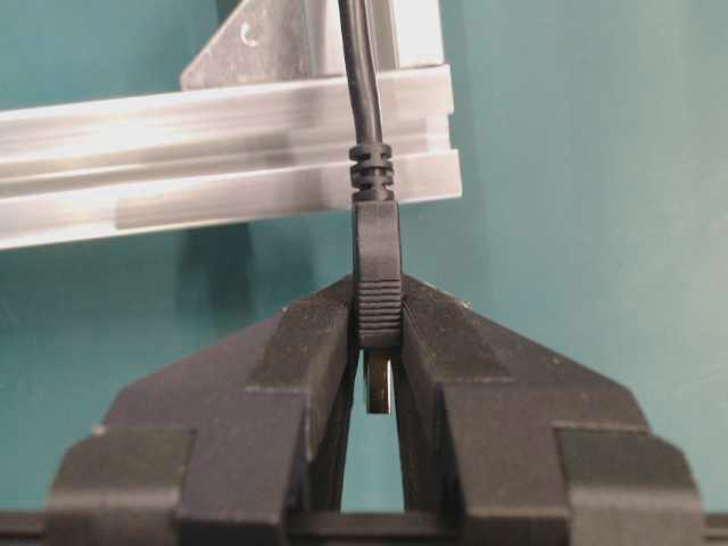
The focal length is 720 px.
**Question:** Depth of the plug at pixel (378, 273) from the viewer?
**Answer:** ~13.4 centimeters

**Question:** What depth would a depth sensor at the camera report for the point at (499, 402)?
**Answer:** ~7.8 centimeters

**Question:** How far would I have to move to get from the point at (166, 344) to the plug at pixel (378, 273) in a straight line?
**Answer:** ~7.8 centimeters

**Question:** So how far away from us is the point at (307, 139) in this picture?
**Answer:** ~16.2 centimeters

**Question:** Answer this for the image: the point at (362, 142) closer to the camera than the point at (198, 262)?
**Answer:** yes

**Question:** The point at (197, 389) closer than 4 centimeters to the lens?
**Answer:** no

